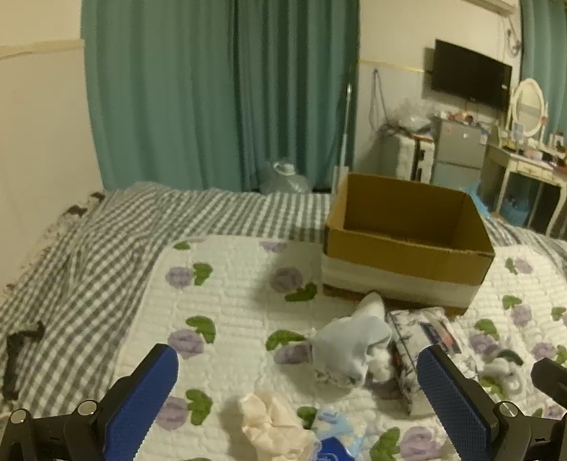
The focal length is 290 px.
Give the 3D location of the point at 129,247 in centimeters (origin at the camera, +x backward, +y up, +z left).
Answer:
(-45.4, -2.4, 27.3)

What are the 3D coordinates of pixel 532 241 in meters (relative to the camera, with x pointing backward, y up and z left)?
(-0.498, -0.003, -0.602)

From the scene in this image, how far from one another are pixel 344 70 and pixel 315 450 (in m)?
2.300

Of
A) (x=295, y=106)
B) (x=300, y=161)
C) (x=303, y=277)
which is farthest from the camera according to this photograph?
(x=300, y=161)

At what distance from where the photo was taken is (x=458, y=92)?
1.718m

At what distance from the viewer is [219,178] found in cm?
185.0

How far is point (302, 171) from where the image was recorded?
2.325 metres

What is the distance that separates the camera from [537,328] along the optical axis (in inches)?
11.85

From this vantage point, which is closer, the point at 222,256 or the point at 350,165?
the point at 222,256

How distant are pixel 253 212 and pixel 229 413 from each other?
380 millimetres

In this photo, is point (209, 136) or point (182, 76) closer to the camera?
point (182, 76)

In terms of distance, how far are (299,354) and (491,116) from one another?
2469 mm

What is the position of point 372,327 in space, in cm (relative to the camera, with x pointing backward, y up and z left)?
(-26.6, -9.6, -9.0)

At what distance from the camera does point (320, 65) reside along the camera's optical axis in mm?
1929

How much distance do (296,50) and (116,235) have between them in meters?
2.024

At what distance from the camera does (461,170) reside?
1.687 m

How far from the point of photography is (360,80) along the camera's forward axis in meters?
1.892

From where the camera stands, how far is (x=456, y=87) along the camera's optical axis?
1.702 metres

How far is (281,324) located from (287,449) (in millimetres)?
178

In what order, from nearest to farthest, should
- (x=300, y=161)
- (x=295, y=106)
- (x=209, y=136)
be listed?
1. (x=209, y=136)
2. (x=295, y=106)
3. (x=300, y=161)

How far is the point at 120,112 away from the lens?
32.69 inches

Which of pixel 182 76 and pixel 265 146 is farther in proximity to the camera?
pixel 265 146

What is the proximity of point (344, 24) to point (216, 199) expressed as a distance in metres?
1.978
